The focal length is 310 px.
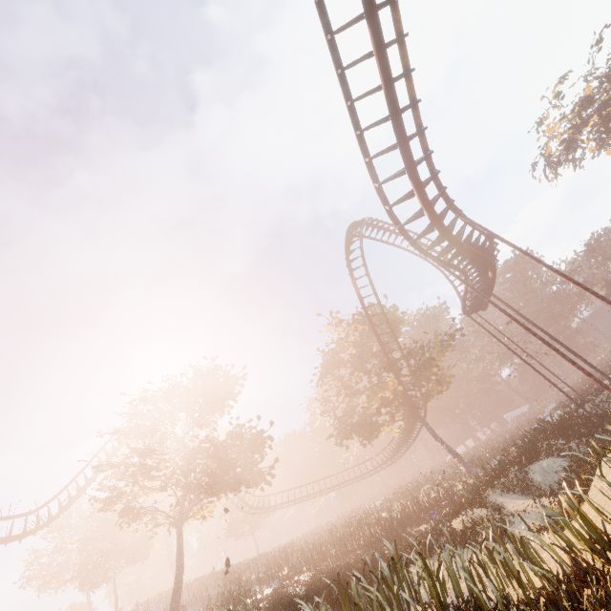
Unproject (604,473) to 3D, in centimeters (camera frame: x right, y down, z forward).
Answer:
(943, 528, 962)

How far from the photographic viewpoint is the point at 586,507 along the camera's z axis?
787cm

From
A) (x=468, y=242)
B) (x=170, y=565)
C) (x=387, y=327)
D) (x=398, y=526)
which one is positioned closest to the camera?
(x=468, y=242)

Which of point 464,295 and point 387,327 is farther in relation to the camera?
point 387,327

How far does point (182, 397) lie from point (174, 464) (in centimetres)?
426

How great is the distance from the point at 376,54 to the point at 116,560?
57878 mm

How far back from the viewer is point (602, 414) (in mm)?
17656

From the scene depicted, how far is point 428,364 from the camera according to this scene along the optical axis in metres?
30.2

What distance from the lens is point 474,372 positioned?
69000 millimetres

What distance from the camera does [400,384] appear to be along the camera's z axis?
28062 mm

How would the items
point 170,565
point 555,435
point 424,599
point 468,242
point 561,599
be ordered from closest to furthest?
point 561,599
point 424,599
point 468,242
point 555,435
point 170,565

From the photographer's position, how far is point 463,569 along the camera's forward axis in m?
6.32

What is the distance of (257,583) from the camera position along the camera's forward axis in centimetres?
2259

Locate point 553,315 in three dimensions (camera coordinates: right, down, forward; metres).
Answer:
(49.39, 2.00, 60.91)

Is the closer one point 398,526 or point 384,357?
point 398,526

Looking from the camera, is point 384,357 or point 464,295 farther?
point 384,357

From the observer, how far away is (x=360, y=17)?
867 cm

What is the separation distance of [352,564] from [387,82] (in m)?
20.4

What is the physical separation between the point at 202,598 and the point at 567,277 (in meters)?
32.5

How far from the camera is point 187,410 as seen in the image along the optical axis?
71.1ft

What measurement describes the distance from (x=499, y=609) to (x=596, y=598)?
5.55 feet

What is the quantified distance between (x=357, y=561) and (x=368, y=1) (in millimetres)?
21670

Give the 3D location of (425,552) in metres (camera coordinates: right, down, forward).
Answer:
(4.43, 9.13, 11.30)
